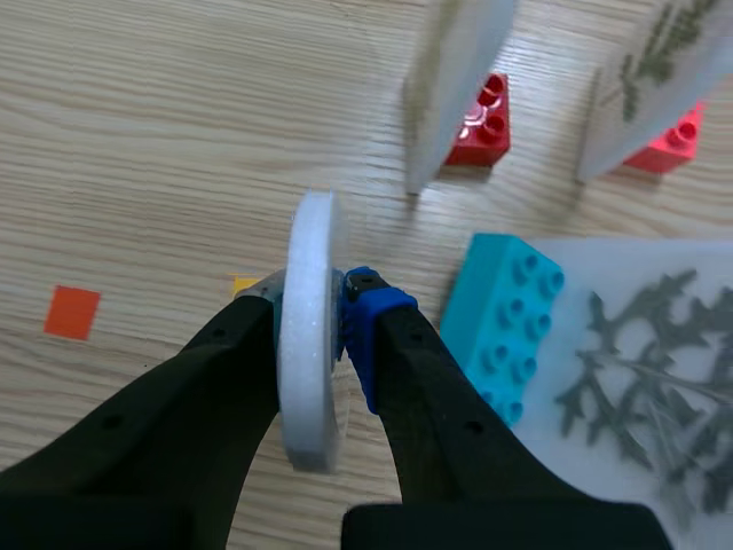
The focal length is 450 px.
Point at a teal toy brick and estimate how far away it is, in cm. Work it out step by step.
Pixel: (495, 325)
Edges: (446, 309), (541, 340)
Apparent size = sqrt((541 - 446)^2 + (340 - 309)^2) = 100 px
True size ≈ 3.5 cm
Distance from the camera = focal length * true size / apparent size = 450 * 3.5 / 100 = 15.8 cm
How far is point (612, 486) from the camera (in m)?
0.133
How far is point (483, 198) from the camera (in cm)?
19.5
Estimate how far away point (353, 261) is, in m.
0.189
